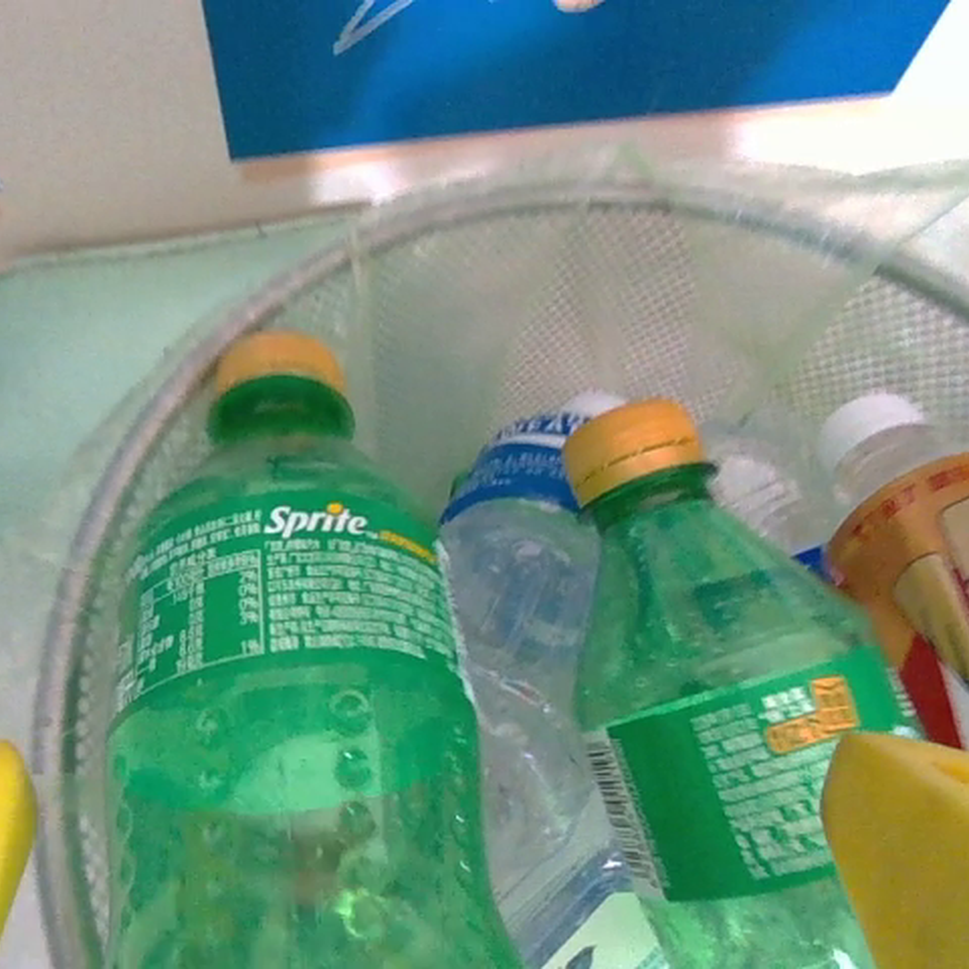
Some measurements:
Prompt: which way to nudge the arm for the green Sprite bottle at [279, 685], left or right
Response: left

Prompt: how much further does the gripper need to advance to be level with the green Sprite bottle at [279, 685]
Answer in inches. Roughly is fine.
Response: 1 inch

